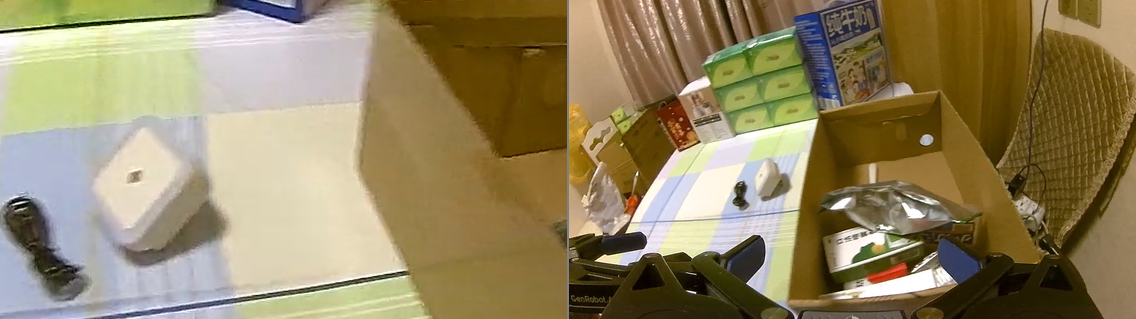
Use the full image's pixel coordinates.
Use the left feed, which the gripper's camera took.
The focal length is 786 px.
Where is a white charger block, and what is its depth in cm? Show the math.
Location: (149, 197)
Edge pixels: (109, 239), (180, 152)
Size in pixels = √((180 − 109)² + (239 − 152)²) = 112 px
Real size ≈ 6.2 cm
Depth = focal length × real size / size in pixels = 786 × 6.2 / 112 = 43.5 cm
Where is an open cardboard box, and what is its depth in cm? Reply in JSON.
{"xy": [471, 215], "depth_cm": 34.8}
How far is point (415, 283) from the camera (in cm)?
43.6
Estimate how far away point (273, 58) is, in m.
0.608
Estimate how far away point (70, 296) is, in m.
0.400
